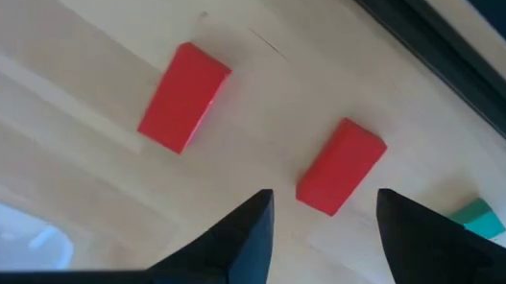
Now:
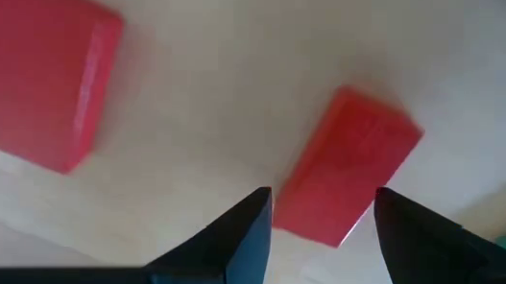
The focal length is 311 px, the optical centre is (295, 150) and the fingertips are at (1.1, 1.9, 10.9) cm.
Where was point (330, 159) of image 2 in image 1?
[333, 158]
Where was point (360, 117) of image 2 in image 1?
[352, 135]
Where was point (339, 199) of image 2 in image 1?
[338, 182]
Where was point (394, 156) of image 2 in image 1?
[369, 160]
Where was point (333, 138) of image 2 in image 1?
[336, 146]
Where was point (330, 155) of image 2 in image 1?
[334, 156]
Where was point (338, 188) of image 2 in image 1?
[337, 175]
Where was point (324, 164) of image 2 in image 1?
[330, 161]
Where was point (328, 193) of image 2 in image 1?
[332, 178]
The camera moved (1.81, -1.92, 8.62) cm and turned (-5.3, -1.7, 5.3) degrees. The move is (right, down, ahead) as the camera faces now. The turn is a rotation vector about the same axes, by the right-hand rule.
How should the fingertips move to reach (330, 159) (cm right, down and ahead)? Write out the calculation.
In image 1: (333, 158)
Lens distortion: small
With the camera's turn undone = (333, 158) rotated by (5.3, 1.7, -5.3) degrees = (342, 125)
Shift in y = 125 - 159 = -34 px
Pixels from centre = 125 - 150 = -25 px
Depth = (focal length * move down - pixels from centre * move ahead) / shift = (311 * (-1.92) - (-25) * 8.62) / (-34) = (-597.12 - (-215.5)) / (-34) = -381.62 / (-34) = 11.2 cm
Right of the camera = (x - centre x) * depth / focal length = (330 - 295) * 11.2 / 311 = 1.3 cm
Down from the camera = (y - centre y) * depth / focal length = (159 - 150) * 11.2 / 311 = 0.3 cm
From the fingertips = (right, down, depth) - fingertips = (1.3, 0.3, 11.2) - (1.1, 1.9, 10.9) = (0.2, -1.6, 0.3) cm
Between the fingers? maybe
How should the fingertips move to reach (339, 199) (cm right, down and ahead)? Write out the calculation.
In image 1: (338, 182)
Lens distortion: small
With the camera's turn undone = (338, 182) rotated by (5.3, 1.7, -5.3) degrees = (349, 149)
Shift in y = 149 - 199 = -50 px
Pixels from centre = 149 - 150 = -1 px
Depth = (focal length * move down - pixels from centre * move ahead) / shift = (311 * (-1.92) - (-1) * 8.62) / (-50) = (-597.12 - (-8.62)) / (-50) = -588.5 / (-50) = 11.8 cm
Right of the camera = (x - centre x) * depth / focal length = (339 - 295) * 11.8 / 311 = 1.7 cm
Down from the camera = (y - centre y) * depth / focal length = (199 - 150) * 11.8 / 311 = 1.9 cm
From the fingertips = (right, down, depth) - fingertips = (1.7, 1.9, 11.8) - (1.1, 1.9, 10.9) = (0.6, 0.0, 0.9) cm
Between the fingers? maybe
